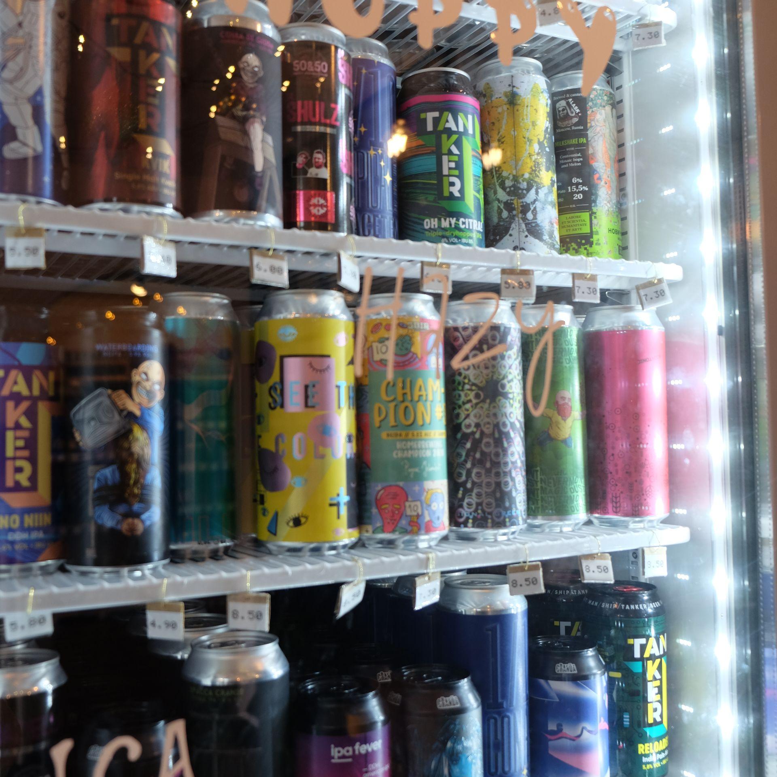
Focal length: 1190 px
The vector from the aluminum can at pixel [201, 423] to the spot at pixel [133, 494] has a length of 73 mm.
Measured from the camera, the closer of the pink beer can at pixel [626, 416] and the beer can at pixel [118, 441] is the beer can.
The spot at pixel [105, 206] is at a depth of 729 mm.
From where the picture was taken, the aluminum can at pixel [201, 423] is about 767 mm away.
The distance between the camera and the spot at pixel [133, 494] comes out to 717 mm.
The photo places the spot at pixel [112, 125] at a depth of 728 mm.
